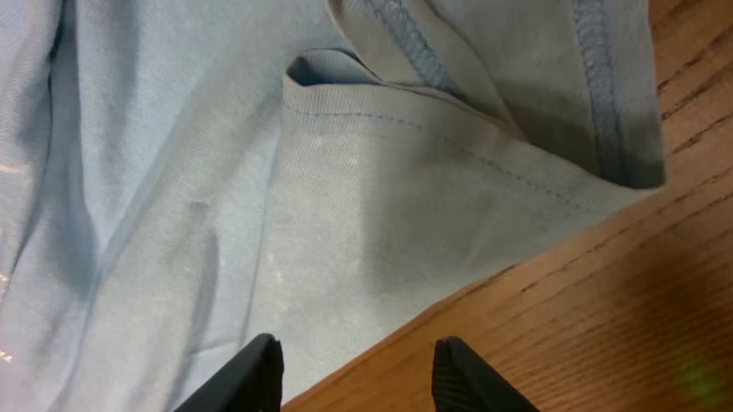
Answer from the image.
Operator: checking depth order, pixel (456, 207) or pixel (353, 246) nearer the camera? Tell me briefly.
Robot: Pixel (456, 207) is in front.
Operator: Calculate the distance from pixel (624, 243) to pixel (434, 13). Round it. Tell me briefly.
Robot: 4 inches
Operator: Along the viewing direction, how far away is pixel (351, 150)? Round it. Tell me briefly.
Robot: That's 5 inches.
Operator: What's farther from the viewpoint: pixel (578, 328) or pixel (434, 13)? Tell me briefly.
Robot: My answer is pixel (578, 328).
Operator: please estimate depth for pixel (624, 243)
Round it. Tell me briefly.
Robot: Its depth is about 5 inches.
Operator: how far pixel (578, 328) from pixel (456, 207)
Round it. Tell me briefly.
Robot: Around 3 inches.
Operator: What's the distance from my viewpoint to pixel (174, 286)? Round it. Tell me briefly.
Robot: Roughly 7 inches.
